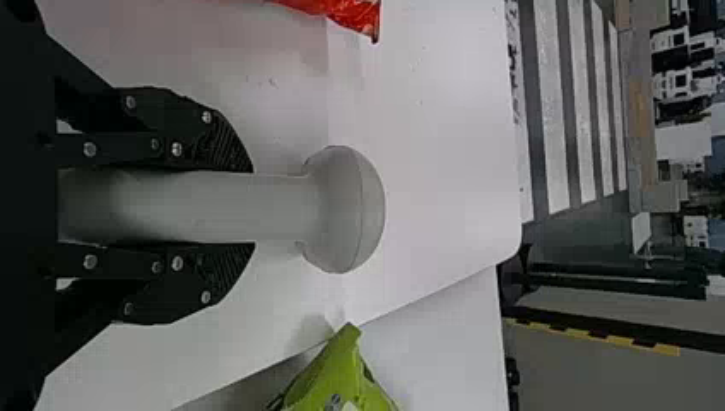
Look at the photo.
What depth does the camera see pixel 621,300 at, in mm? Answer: It's 2512 millimeters away.
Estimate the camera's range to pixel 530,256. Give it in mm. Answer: That's 2539 millimeters.
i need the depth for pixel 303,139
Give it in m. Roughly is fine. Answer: 0.25 meters from the camera.
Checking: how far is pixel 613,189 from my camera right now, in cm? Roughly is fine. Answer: Its depth is about 459 centimeters.
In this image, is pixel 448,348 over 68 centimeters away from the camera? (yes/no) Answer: no
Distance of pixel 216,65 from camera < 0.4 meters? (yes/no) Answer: yes
